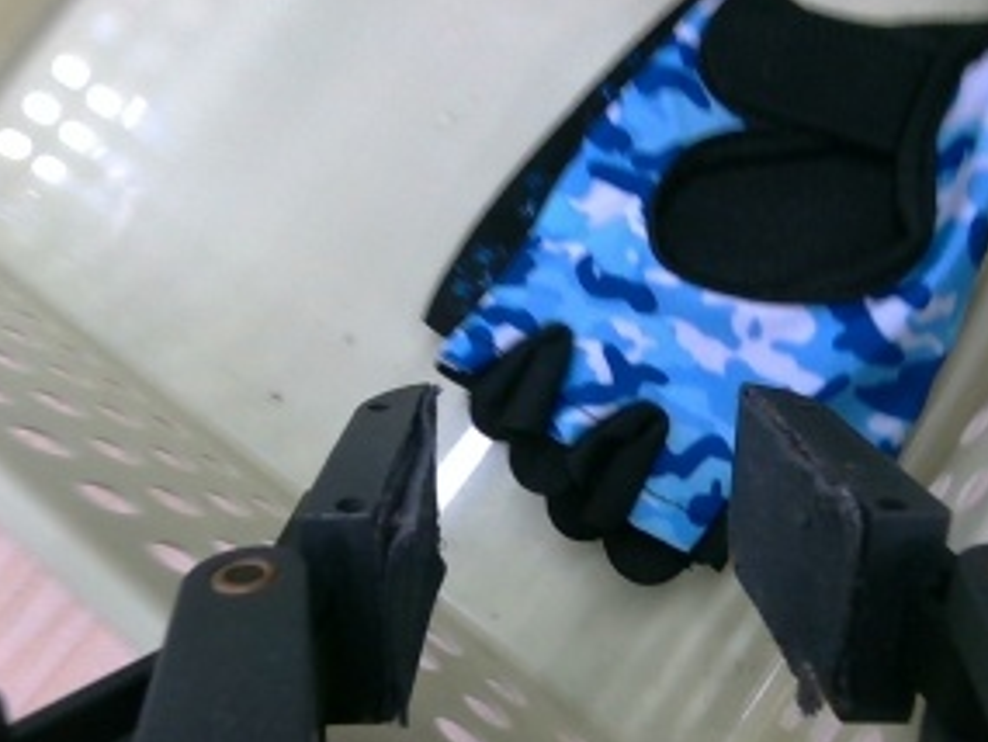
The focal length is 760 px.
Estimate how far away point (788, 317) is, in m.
0.14
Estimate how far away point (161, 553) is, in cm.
10.4
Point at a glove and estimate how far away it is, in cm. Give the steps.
Location: (733, 237)
Endpoints: (542, 490), (971, 22)
Apparent size = sqrt((971 - 542)**2 + (490 - 22)**2) = 635 px
True size ~ 12.0 cm
Depth = focal length * true size / apparent size = 760 * 12.0 / 635 = 14.4 cm
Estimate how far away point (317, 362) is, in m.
0.18
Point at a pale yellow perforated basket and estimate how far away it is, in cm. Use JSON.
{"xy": [147, 171], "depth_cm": 20.2}
